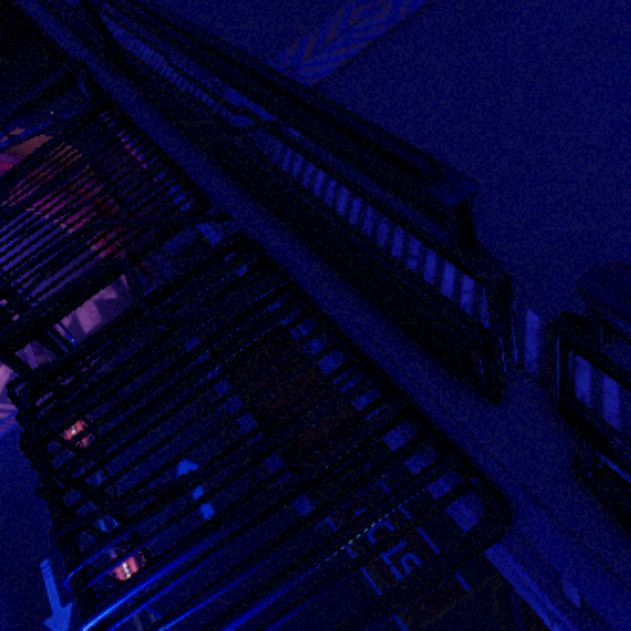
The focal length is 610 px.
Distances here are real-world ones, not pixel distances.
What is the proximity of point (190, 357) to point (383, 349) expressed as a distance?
60.4 inches

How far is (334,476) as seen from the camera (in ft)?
56.3

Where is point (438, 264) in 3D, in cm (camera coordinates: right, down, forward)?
(67, -27, 365)

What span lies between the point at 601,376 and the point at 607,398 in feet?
0.39

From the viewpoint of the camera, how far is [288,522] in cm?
1676

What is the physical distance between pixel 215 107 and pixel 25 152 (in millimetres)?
31811

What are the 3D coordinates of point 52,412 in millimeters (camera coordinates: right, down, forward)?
(-1908, 702, 4091)

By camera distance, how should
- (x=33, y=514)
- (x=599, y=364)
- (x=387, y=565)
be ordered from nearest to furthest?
1. (x=599, y=364)
2. (x=387, y=565)
3. (x=33, y=514)

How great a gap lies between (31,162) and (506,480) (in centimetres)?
588

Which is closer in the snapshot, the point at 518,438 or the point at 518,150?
the point at 518,438

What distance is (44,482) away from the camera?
372 centimetres

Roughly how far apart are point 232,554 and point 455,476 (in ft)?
42.5

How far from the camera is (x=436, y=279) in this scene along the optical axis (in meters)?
3.59

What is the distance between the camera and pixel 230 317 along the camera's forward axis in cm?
1983

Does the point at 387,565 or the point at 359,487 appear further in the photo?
the point at 387,565

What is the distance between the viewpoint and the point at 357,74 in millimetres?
5109

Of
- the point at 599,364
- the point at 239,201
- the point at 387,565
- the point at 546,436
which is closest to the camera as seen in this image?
the point at 599,364

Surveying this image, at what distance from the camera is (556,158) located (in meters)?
3.89

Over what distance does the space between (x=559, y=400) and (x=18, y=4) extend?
469 inches

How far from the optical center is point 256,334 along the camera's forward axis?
13.1ft

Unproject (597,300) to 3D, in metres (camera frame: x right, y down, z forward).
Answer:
(0.66, -0.03, 1.60)

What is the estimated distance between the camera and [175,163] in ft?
18.5

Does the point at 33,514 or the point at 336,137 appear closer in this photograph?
the point at 336,137
